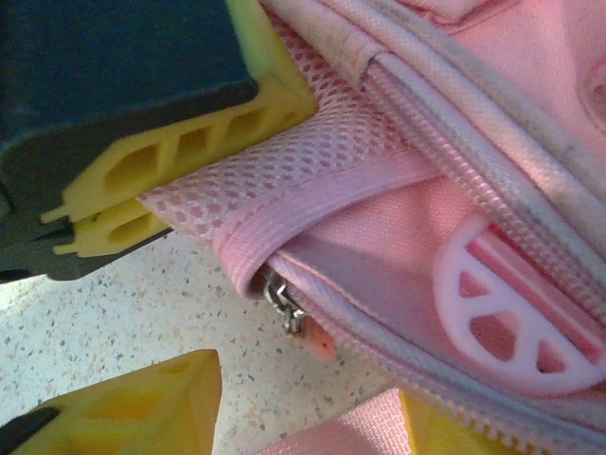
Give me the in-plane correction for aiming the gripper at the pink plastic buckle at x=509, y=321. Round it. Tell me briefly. Shift 0.04 metres right and 0.03 metres up.
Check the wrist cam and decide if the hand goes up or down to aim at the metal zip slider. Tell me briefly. Shift up.
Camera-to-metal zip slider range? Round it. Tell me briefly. I'd estimate 0.07 metres.
